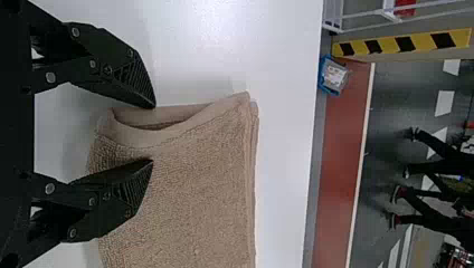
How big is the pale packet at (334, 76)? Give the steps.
Real size ~ 15.9 cm
Endpoints: (331, 88), (338, 67)
Size in the image = sqrt((338 - 331)**2 + (88 - 67)**2) = 22 px
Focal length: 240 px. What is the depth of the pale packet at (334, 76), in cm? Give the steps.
Depth = focal length * real size / size in the image = 240 * 15.9 / 22 = 173.5 cm
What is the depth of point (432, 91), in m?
4.711
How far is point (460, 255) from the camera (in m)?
9.080
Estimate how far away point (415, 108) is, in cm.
405.6
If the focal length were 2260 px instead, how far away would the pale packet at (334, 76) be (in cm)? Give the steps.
Depth = focal length * real size / size in the image = 2260 * 15.9 / 22 = 1633.4 cm
